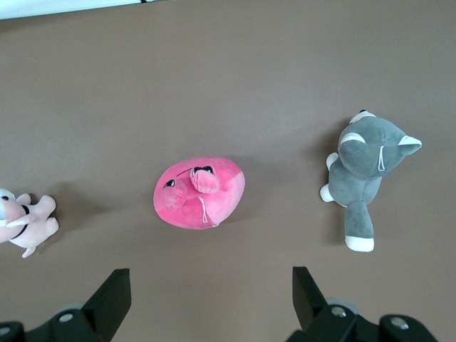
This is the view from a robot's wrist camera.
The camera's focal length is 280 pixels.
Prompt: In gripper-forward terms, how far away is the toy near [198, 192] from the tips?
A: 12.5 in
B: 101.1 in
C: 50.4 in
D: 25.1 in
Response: A

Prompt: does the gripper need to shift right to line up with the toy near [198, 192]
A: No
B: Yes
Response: A

